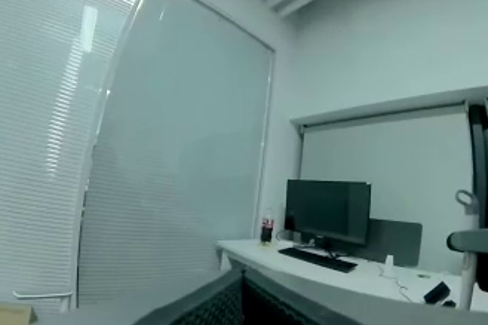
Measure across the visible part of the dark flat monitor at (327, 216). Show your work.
Physical size ≈ 35.5 cm
Edge pixels: (326, 238), (329, 181)
Size in the image = √((329 - 326)² + (238 - 181)²) = 57 px
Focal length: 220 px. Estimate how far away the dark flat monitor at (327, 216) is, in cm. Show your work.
Distance from the camera = focal length × physical size / size in the image = 220 × 35.5 / 57 = 137.0 cm
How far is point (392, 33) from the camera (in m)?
1.311
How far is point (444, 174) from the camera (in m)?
1.087
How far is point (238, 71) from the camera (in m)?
1.569
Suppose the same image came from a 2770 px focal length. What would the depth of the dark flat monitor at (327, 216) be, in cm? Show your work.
Distance from the camera = focal length × physical size / size in the image = 2770 × 35.5 / 57 = 1725.2 cm
